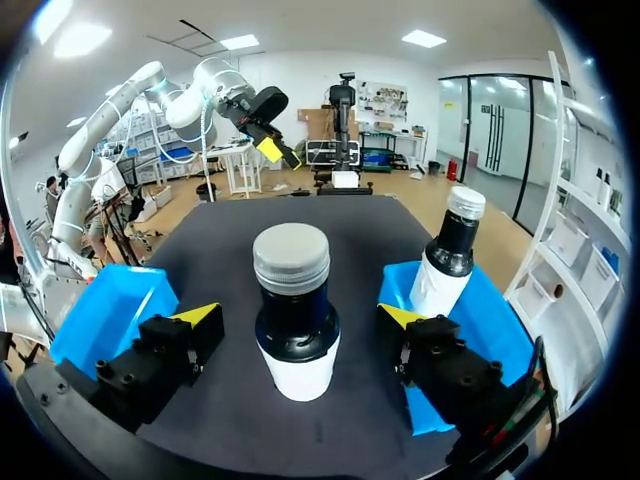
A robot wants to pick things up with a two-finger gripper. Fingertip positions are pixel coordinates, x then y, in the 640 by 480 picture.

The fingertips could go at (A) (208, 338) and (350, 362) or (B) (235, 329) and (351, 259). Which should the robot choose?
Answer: B

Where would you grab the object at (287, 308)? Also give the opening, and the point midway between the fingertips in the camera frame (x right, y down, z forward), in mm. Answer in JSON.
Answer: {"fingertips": [[236, 298], [346, 273]], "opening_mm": 67, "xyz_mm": [-8, 30, 119]}

